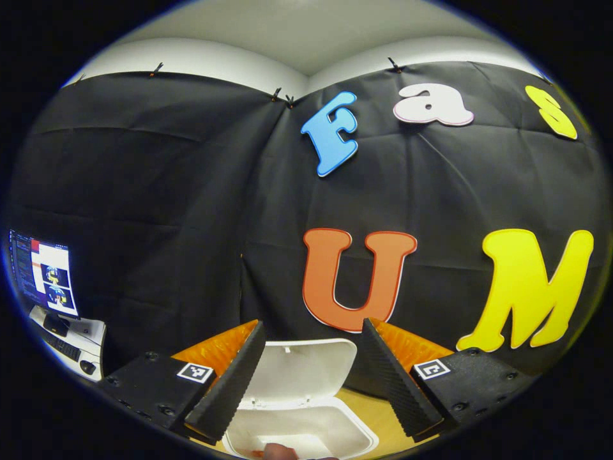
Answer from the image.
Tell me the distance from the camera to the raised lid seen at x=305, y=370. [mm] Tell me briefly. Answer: Maybe 201 mm.
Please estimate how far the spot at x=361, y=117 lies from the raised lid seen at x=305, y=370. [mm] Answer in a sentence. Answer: I get 727 mm.
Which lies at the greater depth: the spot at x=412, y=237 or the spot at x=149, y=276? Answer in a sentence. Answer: The spot at x=149, y=276 is the more distant one.
